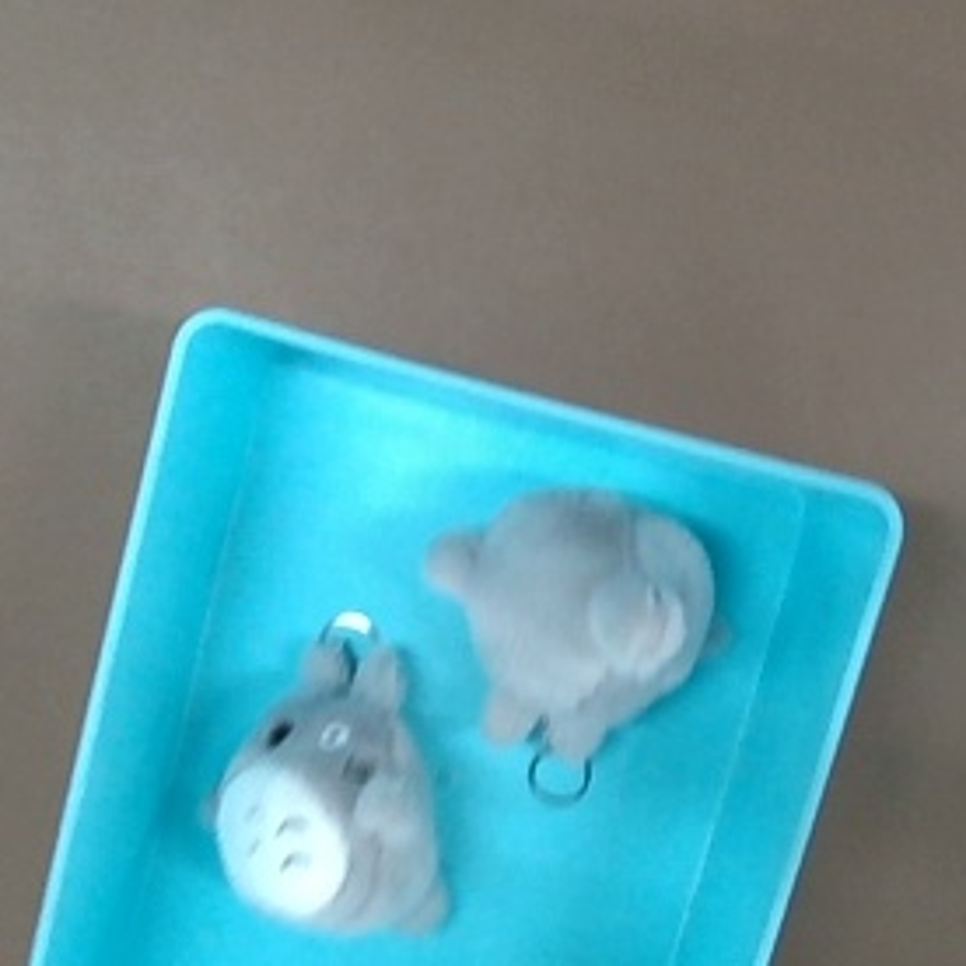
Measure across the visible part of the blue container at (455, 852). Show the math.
Actual span ≈ 24.6 cm
Edge pixels: (78, 750), (774, 939)
Span in the image = √((774 − 78)² + (939 − 750)²) = 721 px
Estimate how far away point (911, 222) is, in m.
0.525
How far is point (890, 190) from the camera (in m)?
0.523
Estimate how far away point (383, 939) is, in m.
0.565
